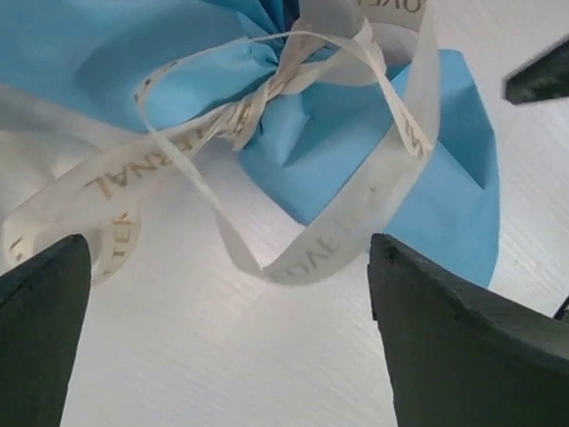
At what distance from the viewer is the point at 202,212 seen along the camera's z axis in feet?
0.911

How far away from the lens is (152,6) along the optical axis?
177mm

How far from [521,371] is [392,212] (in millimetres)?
163

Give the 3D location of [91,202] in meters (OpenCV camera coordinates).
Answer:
(-0.078, -0.005, 0.213)

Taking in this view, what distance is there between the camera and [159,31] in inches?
7.20

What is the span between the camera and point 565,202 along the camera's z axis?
15.20 inches

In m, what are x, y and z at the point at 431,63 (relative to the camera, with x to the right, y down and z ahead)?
(0.066, -0.068, 0.251)

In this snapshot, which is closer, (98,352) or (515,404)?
(515,404)

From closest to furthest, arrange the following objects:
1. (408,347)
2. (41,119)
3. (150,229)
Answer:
(408,347), (41,119), (150,229)

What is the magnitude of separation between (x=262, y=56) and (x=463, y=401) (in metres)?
0.150

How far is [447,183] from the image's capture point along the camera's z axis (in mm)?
252

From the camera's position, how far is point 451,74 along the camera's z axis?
0.941 ft

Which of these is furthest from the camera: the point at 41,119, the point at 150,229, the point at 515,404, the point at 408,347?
the point at 150,229

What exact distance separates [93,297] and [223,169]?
0.091m

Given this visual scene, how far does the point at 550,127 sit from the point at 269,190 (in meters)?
0.223

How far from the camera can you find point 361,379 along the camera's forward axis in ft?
1.154

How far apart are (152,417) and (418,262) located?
0.226m

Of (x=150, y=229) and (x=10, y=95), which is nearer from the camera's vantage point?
(x=10, y=95)

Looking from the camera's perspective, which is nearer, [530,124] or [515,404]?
[515,404]

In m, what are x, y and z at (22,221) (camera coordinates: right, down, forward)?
(-0.110, 0.003, 0.218)

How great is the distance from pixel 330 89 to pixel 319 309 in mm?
145

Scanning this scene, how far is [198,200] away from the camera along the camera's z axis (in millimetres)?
275

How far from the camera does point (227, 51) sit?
0.646ft
